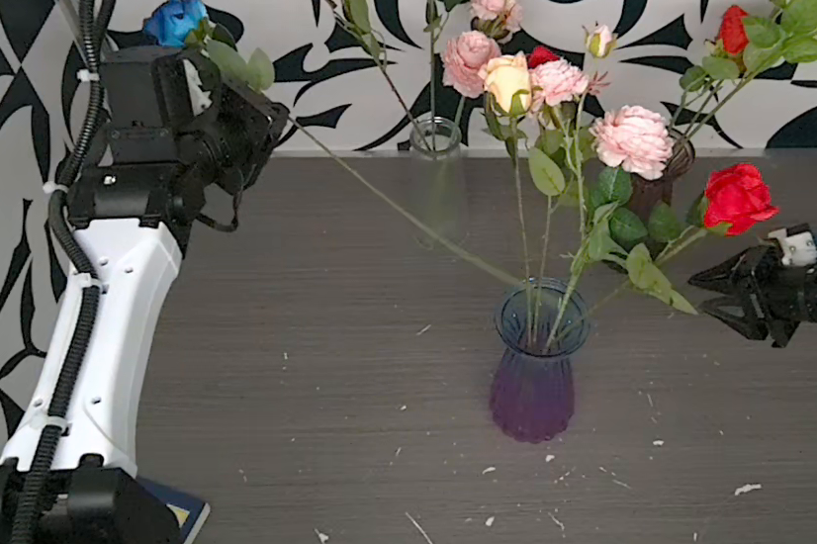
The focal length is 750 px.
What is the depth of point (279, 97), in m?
1.200
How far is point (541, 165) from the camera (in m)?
0.768
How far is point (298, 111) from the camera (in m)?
1.224
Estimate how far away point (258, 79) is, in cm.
78.7
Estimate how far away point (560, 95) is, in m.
0.724
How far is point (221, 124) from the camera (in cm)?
67.6
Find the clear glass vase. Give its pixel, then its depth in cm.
(438, 176), 104.7 cm
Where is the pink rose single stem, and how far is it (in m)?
(349, 1), 0.886 m
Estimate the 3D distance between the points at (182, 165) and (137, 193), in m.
0.061
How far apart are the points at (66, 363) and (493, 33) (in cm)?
63.9
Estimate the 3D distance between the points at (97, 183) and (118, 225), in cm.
4.9
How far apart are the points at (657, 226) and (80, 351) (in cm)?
46.5
